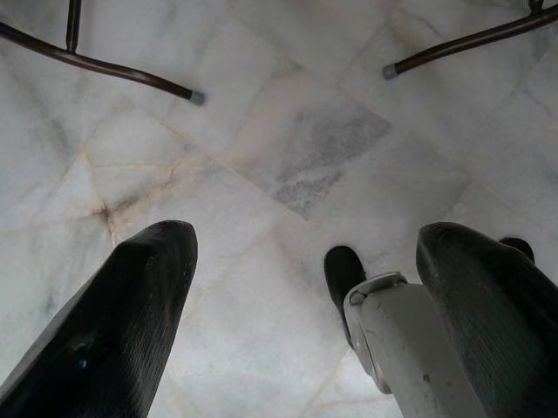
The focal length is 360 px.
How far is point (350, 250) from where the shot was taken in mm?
492

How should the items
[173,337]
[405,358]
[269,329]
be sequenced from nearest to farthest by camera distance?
[173,337]
[405,358]
[269,329]

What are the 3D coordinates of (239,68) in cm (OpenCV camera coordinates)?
(-9.0, -29.0, 71.1)

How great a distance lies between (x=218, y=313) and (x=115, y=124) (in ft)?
1.440

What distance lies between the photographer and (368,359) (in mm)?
301

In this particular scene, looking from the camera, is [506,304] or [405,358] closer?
[506,304]

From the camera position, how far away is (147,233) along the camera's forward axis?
3.23 inches

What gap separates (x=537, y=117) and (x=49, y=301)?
3.372 feet

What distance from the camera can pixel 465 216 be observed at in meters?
0.663

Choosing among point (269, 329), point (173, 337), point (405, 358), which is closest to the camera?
point (173, 337)

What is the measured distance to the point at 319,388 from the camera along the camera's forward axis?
2.149 feet

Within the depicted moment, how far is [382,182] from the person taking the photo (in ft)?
2.215

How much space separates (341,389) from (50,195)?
27.50 inches

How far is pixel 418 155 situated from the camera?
67.5cm

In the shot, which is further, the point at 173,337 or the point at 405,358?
the point at 405,358

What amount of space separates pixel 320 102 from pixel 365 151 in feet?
0.435

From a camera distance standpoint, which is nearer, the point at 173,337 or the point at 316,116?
the point at 173,337

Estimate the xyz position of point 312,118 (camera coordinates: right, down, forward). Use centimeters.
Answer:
(5.6, -18.2, 69.3)

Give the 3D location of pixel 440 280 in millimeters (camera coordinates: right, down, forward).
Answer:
(39, 17, 87)

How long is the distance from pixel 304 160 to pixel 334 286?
1.021ft

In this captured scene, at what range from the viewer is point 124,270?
6.7 cm

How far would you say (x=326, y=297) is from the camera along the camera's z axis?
666 millimetres

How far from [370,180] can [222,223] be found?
298 millimetres
